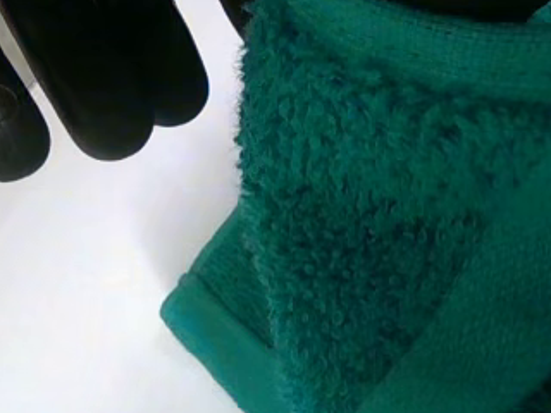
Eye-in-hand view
Tell me the distance from the viewpoint to the spot at x=221, y=69. [inches] No need to be exact.
~11 inches.
Tell me the distance from the viewpoint to the spot at x=86, y=377. [inches] No need to be exact.
~9 inches.
Tell me the distance from the viewpoint to the spot at x=83, y=289. [inches] No need to be exact.
~11 inches.
